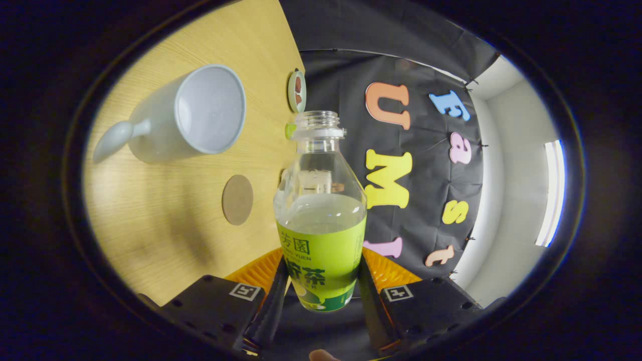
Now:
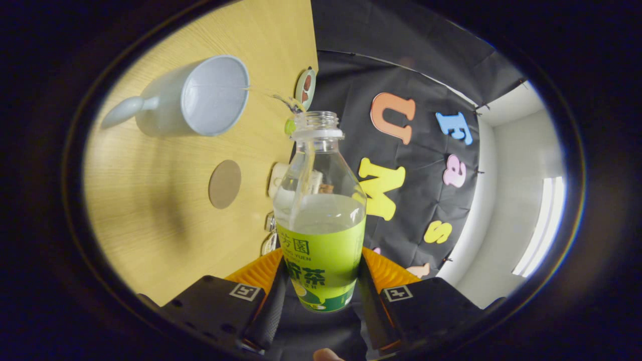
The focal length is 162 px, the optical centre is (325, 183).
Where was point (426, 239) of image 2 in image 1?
[445, 221]
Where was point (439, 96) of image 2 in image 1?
[428, 78]
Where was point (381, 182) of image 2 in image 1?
[390, 171]
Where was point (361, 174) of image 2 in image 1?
[368, 166]
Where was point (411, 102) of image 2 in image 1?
[403, 88]
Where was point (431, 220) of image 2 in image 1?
[446, 201]
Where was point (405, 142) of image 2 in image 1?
[405, 128]
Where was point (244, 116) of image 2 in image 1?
[243, 127]
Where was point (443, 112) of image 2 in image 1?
[436, 93]
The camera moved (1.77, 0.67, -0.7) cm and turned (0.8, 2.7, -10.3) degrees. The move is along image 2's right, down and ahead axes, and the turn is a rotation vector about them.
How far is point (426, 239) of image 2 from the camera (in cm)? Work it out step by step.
Match in image 1: (445, 221)
Lens distortion: too large to triangulate
Depth by eye ≈ 88.7 cm
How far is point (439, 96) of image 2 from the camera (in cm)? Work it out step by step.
Match in image 1: (428, 78)
Lens distortion: too large to triangulate
Depth by eye ≈ 73.8 cm
